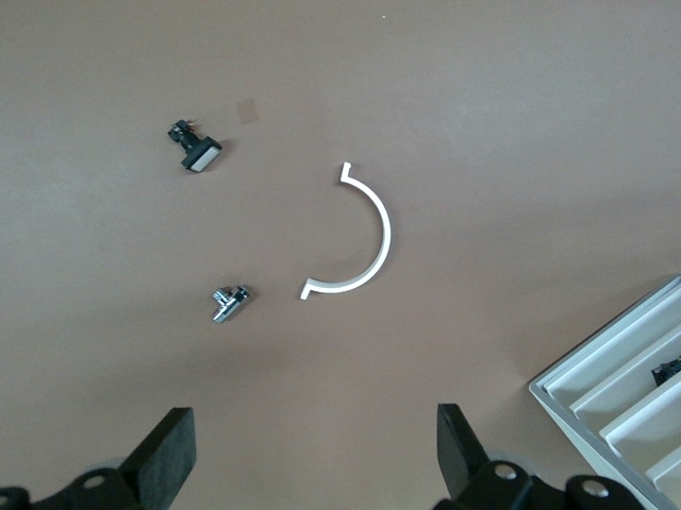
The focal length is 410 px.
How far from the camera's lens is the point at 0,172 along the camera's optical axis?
0.550 meters

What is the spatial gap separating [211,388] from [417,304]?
32.6 cm

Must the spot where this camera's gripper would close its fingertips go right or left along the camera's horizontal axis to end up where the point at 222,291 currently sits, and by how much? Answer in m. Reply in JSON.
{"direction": "left", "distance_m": 0.158}

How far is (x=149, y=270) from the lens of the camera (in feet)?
1.889

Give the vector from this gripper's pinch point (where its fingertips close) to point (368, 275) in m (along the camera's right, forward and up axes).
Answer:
(0.044, 0.401, 0.040)

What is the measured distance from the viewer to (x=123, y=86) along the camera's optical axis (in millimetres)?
537

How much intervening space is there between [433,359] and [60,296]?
543 mm

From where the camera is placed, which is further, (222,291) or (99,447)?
(99,447)

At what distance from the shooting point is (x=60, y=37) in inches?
20.72

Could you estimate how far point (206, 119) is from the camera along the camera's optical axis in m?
0.546

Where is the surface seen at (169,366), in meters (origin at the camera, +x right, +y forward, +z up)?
(-0.254, 0.598, -0.155)

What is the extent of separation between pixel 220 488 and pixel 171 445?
59.4 cm

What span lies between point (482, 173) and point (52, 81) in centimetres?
58.3

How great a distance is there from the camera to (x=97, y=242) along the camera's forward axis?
568 mm

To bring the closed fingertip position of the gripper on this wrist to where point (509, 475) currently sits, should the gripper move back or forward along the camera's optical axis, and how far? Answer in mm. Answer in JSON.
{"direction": "back", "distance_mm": 63}

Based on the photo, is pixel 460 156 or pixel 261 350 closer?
pixel 460 156

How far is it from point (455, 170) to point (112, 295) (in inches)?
20.16

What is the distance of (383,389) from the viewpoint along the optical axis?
0.612m

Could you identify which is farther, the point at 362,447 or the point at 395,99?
the point at 362,447

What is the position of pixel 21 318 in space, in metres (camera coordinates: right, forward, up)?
(-0.459, 0.582, -0.084)

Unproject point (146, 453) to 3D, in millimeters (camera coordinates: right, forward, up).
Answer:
(-57, 118, -56)

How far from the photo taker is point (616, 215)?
0.578 meters

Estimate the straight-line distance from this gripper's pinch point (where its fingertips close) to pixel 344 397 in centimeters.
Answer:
47.1

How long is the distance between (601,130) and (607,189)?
8.2 centimetres

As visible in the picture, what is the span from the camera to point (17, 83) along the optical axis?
53.3 centimetres
